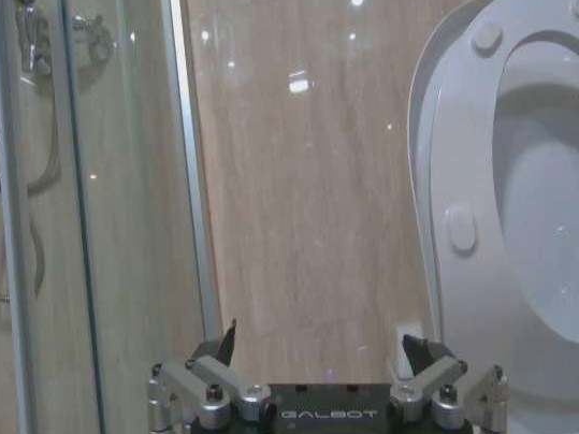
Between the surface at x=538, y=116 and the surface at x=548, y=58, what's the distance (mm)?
About 66mm.
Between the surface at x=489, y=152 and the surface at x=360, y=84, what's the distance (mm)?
About 459mm.
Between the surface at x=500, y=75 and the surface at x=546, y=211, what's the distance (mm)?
About 171mm.
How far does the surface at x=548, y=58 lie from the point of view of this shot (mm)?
Roughly 489mm.
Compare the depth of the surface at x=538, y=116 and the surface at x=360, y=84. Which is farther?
The surface at x=360, y=84 is further.
